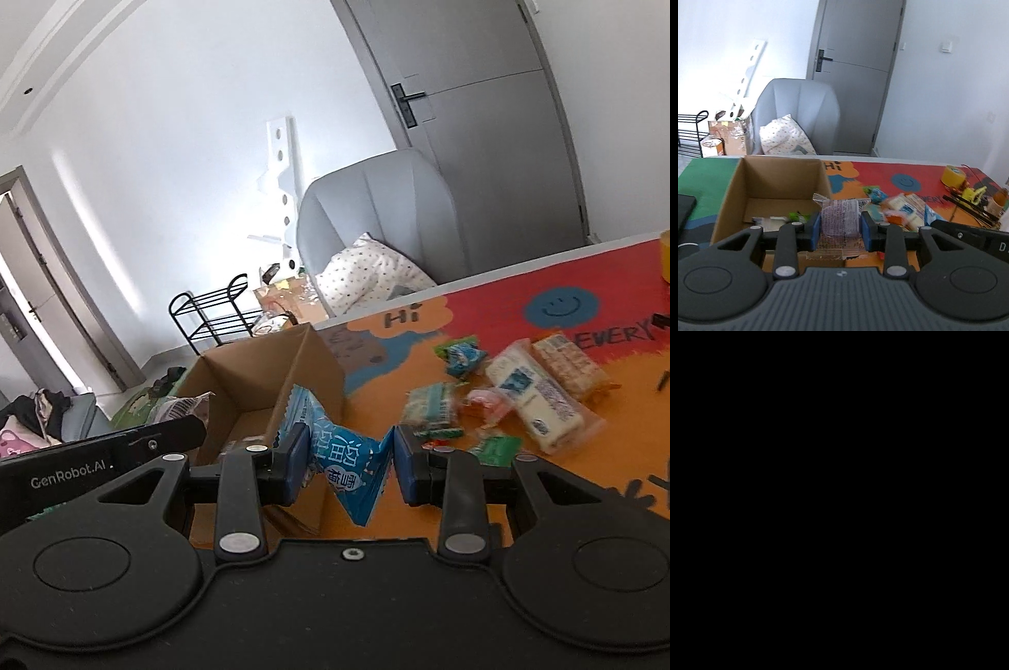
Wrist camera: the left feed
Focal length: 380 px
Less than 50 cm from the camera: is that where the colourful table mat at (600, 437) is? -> Yes.
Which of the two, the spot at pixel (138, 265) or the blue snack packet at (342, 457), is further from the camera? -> The spot at pixel (138, 265) is the more distant one.
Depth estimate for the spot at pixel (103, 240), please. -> That's 240.0 cm.
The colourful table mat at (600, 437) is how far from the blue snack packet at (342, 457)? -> Around 24.1 cm.
